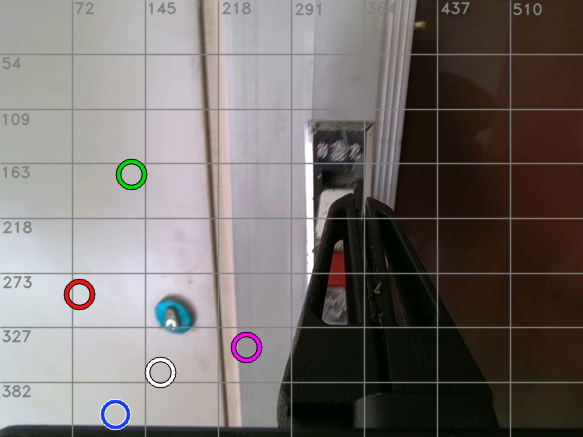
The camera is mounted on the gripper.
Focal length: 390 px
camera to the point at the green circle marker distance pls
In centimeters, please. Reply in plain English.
Its depth is about 48.4 cm.
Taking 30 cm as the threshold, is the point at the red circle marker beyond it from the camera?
Yes
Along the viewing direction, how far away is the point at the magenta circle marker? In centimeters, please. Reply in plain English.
I'd say 21.9 cm.
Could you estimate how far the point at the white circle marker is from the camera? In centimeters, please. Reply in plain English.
56.3 cm or so.
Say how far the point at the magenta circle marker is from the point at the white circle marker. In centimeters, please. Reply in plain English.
It's about 40.4 cm.
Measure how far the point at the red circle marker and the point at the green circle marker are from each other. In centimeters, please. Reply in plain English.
I'd say 20.1 cm.
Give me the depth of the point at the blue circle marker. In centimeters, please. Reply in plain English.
About 61.0 cm from the camera.
